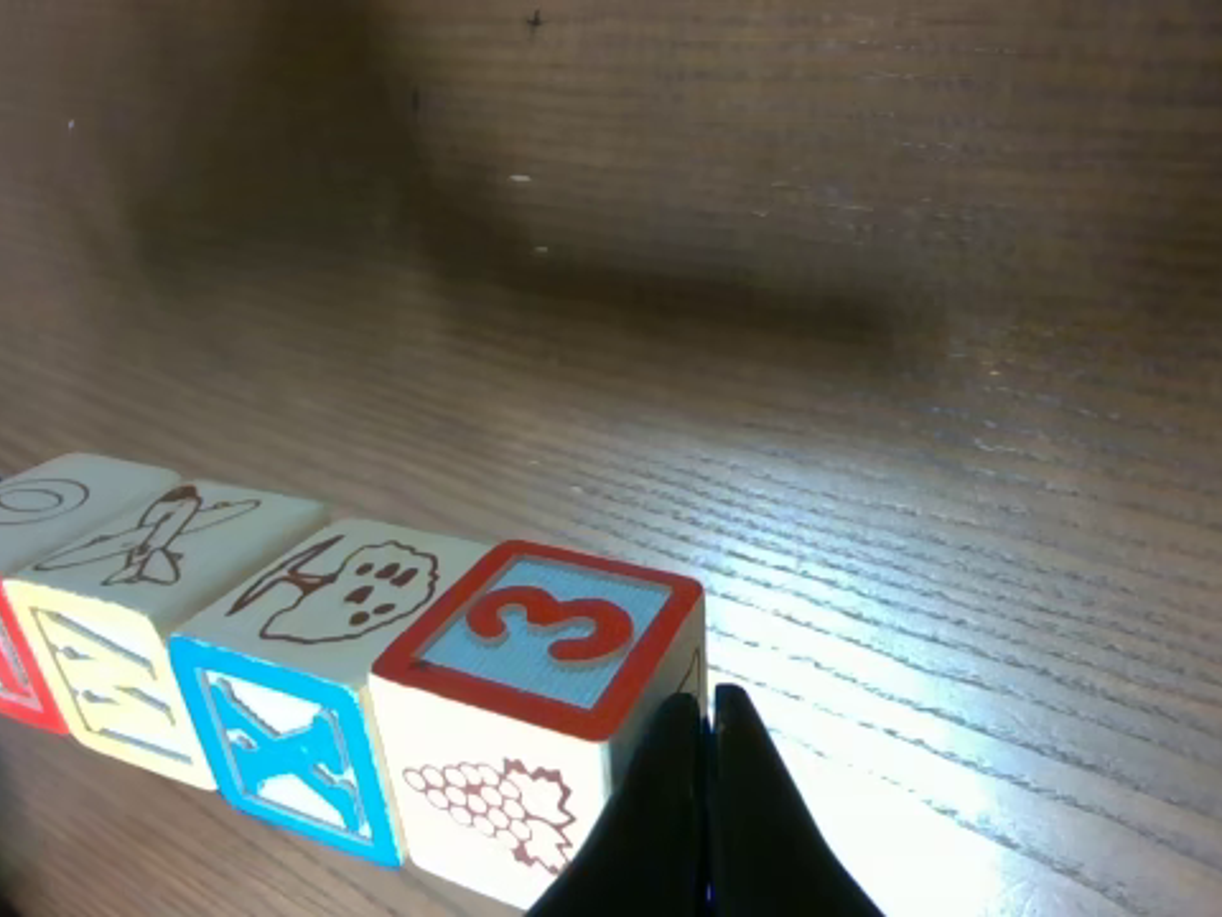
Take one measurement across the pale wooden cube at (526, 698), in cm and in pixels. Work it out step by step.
Real span ~ 4.5 cm
Edge pixels: (404, 841), (639, 569)
Span in pixels = sqrt((639 - 404)**2 + (841 - 569)**2) = 359 px
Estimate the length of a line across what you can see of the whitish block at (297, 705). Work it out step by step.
Real span ~ 4.2 cm
Edge pixels: (267, 819), (348, 521)
Span in pixels = sqrt((348 - 267)**2 + (819 - 521)**2) = 309 px
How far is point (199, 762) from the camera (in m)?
0.115
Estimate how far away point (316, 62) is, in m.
0.217
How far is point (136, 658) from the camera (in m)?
0.111
